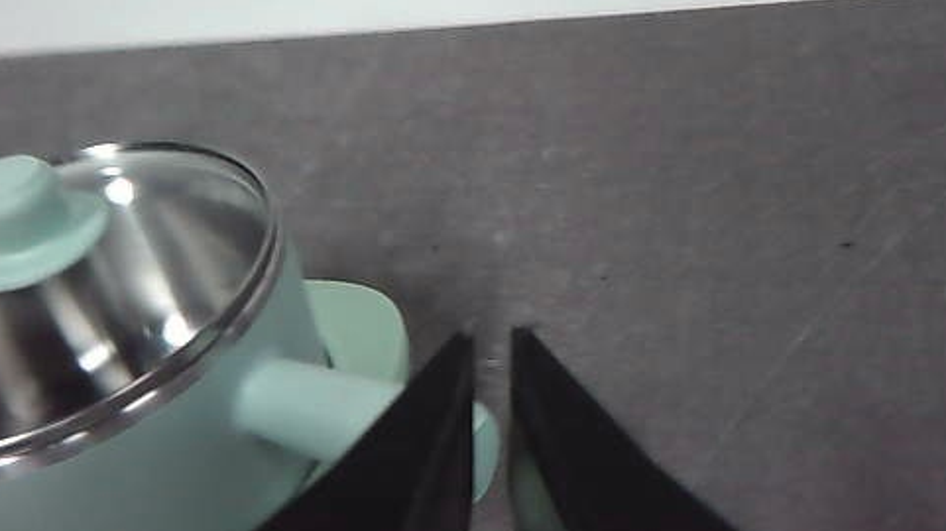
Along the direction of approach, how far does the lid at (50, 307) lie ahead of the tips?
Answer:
14.3 cm
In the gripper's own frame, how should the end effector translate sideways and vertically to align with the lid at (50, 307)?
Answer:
14.0 cm left, 7.8 cm down
